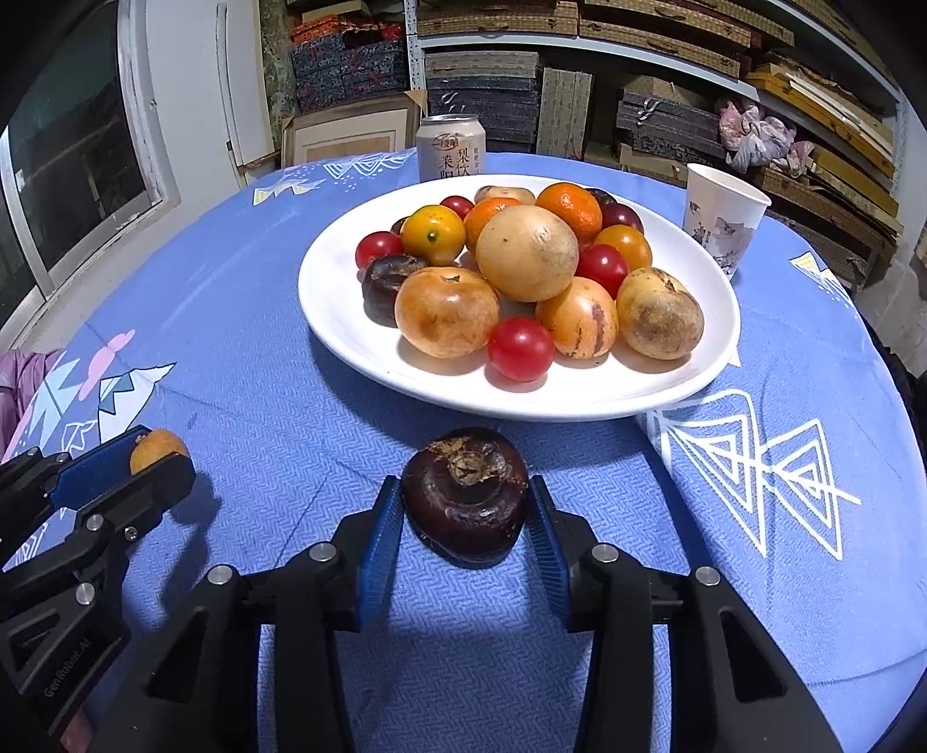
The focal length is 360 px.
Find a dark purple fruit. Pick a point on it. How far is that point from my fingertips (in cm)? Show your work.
Where the fingertips would meet: at (469, 493), depth ≈ 12.9 cm
Dark purple fruit: at (464, 487), depth ≈ 10.8 cm
Ahead = object depth - fingertip depth = 10.8 - 12.9 = -2.1 cm
Right of the fingertips ≈ -0.2 cm
Down from the fingertips ≈ -0.8 cm
Total distance = sqrt(ahead^2 + right^2 + down^2) = sqrt((-2.1)^2 + (-0.2)^2 + (-0.8)^2) = 2.3 cm
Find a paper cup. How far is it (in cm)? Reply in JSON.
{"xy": [725, 207], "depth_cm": 17.4}
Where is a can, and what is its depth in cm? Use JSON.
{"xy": [449, 142], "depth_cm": 25.2}
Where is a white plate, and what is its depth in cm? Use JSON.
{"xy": [629, 383], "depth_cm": 15.0}
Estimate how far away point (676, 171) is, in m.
0.847
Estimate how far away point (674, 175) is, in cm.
85.9
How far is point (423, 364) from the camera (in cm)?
15.9
